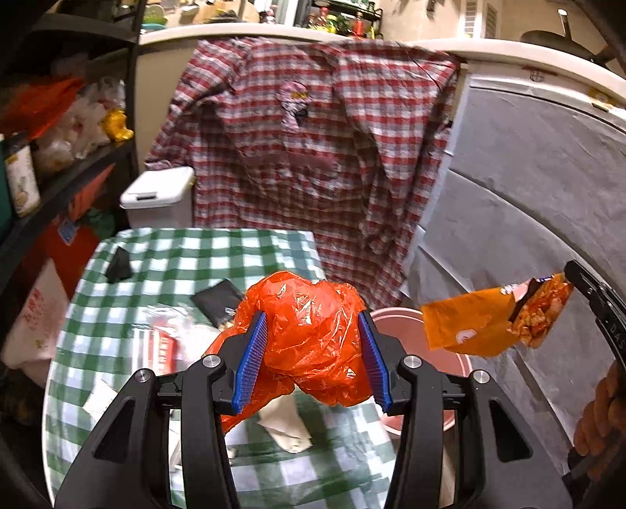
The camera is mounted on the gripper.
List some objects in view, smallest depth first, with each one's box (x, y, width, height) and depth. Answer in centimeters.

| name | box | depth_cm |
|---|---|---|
| crumpled white tissue | [258, 392, 54, 61] | 20.3 |
| clear plastic packaging | [131, 304, 88, 71] | 24.6 |
| black plastic scrap | [105, 247, 28, 37] | 31.2 |
| black wallet | [191, 279, 52, 51] | 33.9 |
| pink plastic basin | [371, 307, 101, 128] | 44.1 |
| white plastic bin | [121, 166, 73, 62] | 51.8 |
| red plaid shirt | [146, 38, 312, 271] | 58.6 |

